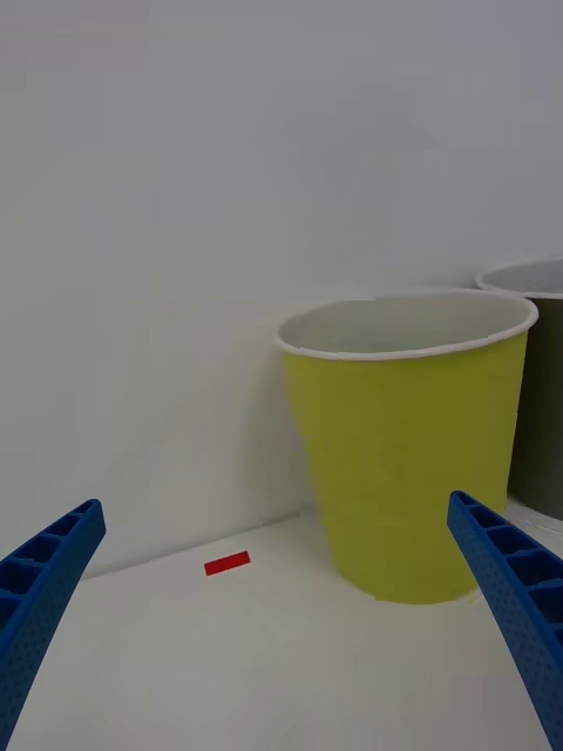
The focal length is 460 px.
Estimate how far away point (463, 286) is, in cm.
50.6
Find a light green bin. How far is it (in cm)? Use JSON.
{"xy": [405, 471], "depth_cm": 33.1}
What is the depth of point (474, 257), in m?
0.50
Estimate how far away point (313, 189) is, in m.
0.43
